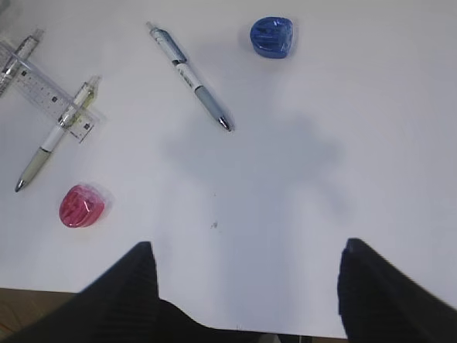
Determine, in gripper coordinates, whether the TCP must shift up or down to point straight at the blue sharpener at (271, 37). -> It's up in the gripper's frame.
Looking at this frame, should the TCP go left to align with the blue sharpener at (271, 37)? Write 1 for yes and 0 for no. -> 0
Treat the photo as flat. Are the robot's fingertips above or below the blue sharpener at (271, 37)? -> In the photo, the robot's fingertips are below the blue sharpener at (271, 37).
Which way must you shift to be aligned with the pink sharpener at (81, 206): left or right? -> Left, as far as I can tell.
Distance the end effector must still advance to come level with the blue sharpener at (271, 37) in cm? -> 29.5 cm more.
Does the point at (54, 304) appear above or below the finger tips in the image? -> In the image, the point at (54, 304) is below the finger tips.
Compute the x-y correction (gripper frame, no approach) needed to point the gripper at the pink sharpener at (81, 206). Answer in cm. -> It's 16.0 cm left and 11.8 cm down.
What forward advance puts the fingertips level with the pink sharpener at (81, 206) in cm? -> Close to 23.9 cm.
